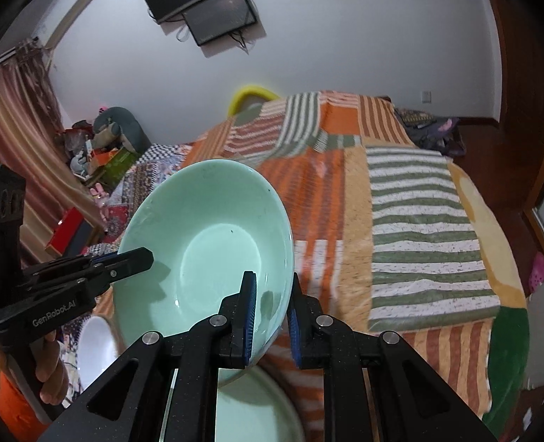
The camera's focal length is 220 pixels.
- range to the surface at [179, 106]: 1352 mm.
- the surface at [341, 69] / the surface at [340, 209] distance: 1336 mm.
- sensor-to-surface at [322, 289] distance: 207 mm.
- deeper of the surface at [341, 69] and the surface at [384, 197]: The surface at [341, 69].
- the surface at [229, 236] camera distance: 167 mm.
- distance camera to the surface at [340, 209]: 263 mm.
